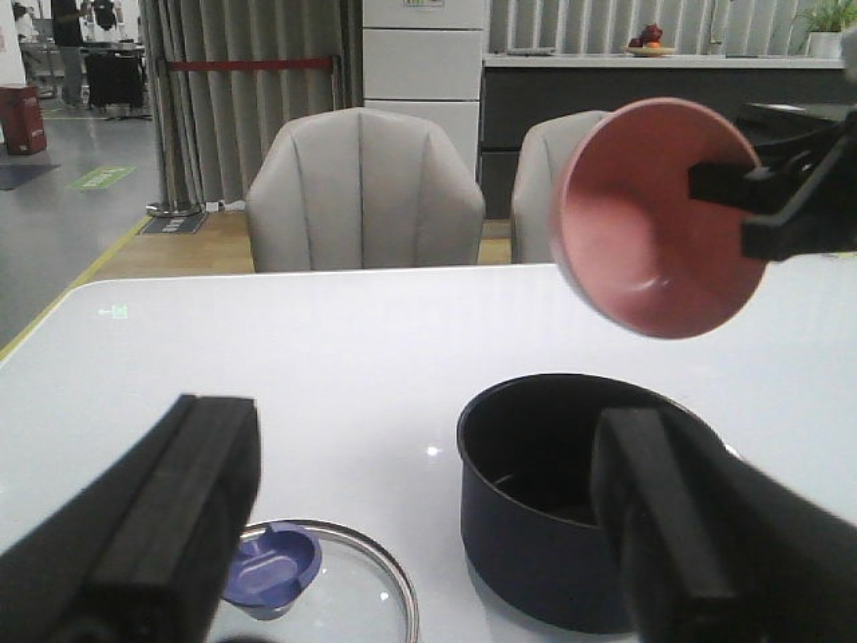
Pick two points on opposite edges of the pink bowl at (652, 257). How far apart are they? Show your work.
Physical span ≈ 12.8 cm
Opposite edges: (648, 100), (664, 337)
Span in the image = √((664 − 648)² + (337 − 100)²) = 238 px
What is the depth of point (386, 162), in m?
1.41
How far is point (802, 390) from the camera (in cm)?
66.3
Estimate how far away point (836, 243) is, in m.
0.31
